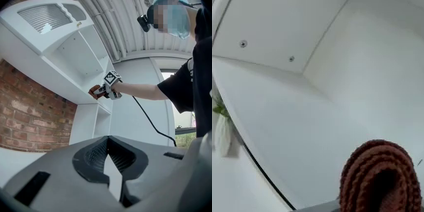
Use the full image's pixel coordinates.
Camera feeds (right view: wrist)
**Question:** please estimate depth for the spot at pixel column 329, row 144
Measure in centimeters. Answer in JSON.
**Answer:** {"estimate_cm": 21.8}

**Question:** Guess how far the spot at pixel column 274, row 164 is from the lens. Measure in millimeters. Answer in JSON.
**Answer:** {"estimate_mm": 150}

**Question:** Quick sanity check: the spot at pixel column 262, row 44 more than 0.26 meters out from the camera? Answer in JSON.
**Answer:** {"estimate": true}

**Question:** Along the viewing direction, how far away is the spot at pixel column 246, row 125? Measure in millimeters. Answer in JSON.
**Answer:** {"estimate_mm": 180}

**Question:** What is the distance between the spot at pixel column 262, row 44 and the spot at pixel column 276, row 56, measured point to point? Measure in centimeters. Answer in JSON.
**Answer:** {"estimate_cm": 4.6}

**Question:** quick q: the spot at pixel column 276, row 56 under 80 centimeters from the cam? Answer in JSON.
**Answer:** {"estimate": true}

